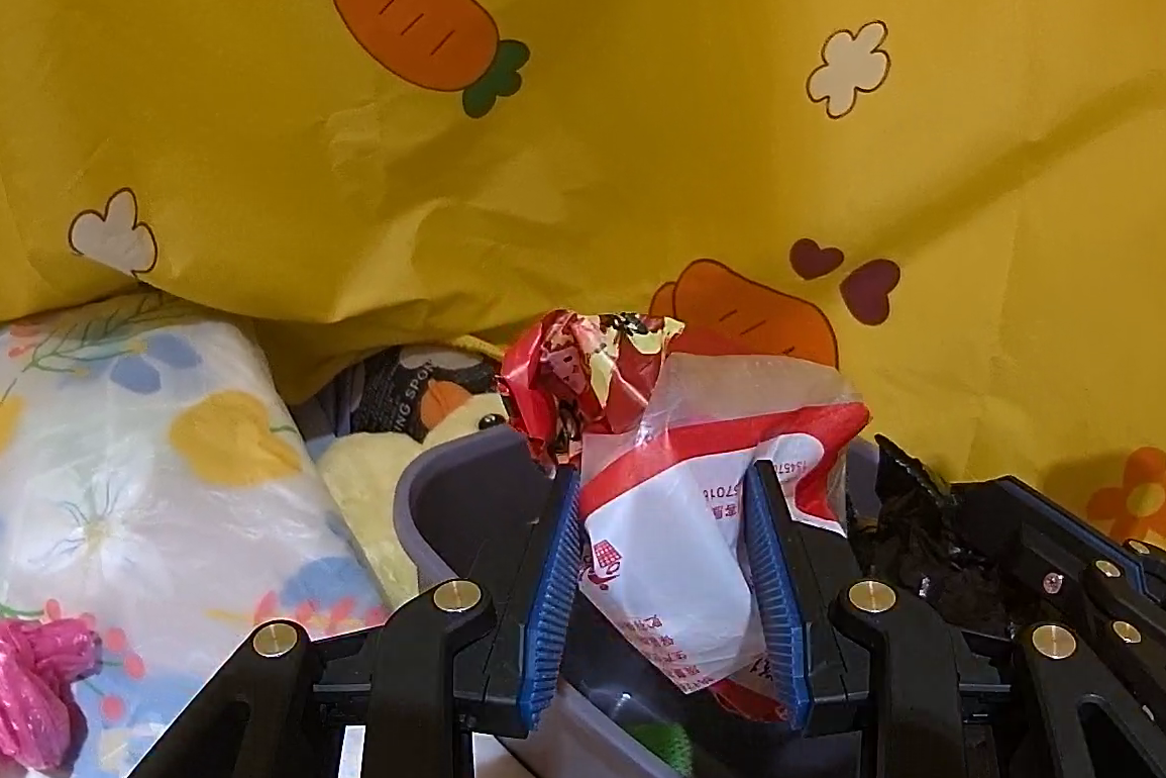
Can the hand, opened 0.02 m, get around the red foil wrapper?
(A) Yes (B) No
B
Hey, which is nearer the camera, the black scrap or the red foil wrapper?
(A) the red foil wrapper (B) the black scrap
A
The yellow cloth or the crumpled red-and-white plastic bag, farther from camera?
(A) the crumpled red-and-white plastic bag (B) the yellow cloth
B
